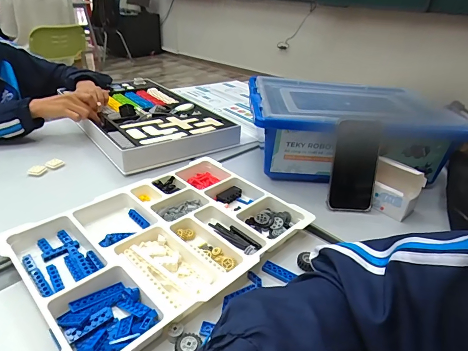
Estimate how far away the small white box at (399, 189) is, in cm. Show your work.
Opposite edges: (406, 165), (385, 214)
Physical size ≈ 9.8 cm
Size in pixels = √((406 − 385)² + (214 − 165)²) = 53 px
Focal length ≈ 320 px
Distance from the camera = focal length × physical size ÷ size in pixels = 320 × 9.8 ÷ 53 = 59.2 cm
